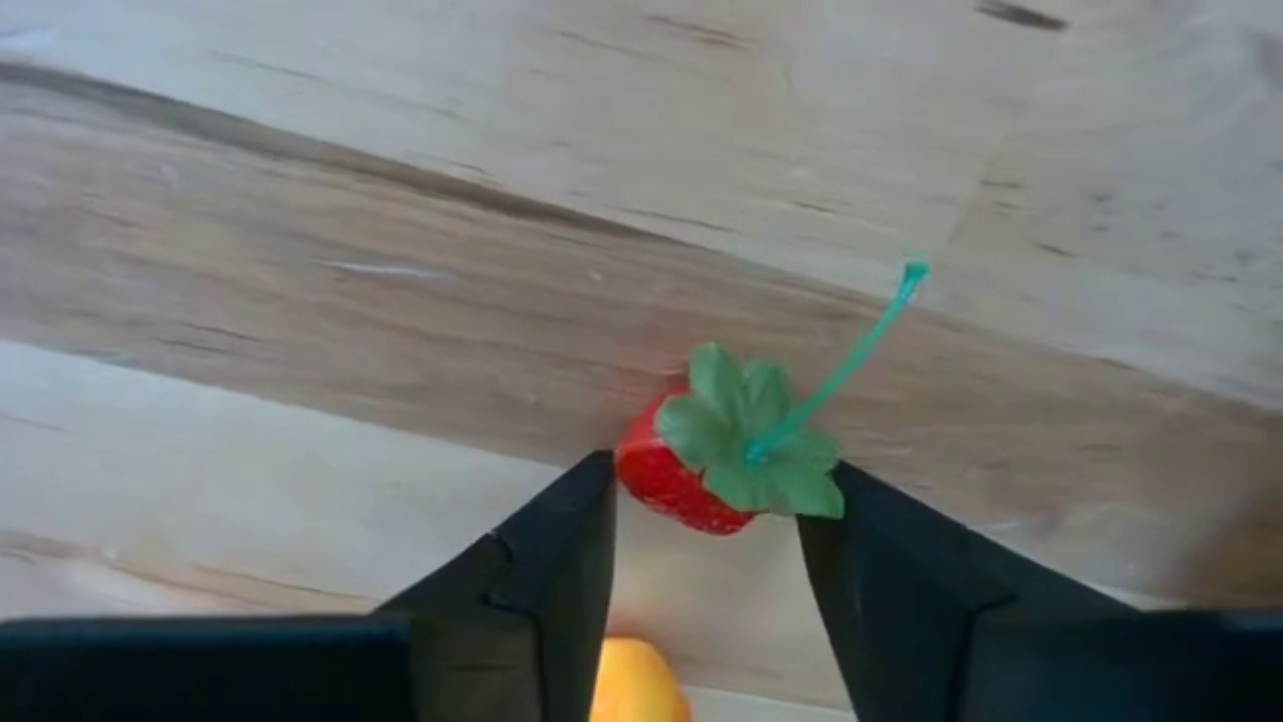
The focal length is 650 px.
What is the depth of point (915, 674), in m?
0.068
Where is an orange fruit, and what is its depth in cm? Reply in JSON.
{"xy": [630, 688], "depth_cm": 11.7}
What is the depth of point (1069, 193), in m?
0.087
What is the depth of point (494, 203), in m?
0.089
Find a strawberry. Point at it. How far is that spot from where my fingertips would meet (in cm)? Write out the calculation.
Where the fingertips would meet: at (717, 471), depth ≈ 10.9 cm
Strawberry: at (692, 468), depth ≈ 8.7 cm
Ahead = object depth − fingertip depth = 8.7 − 10.9 = -2.2 cm
Right of the fingertips ≈ -0.5 cm
Down from the fingertips ≈ -0.4 cm
Total distance = √(ahead² + right² + down²) = √((-2.2)² + (-0.5)² + (-0.4)²) = 2.3 cm
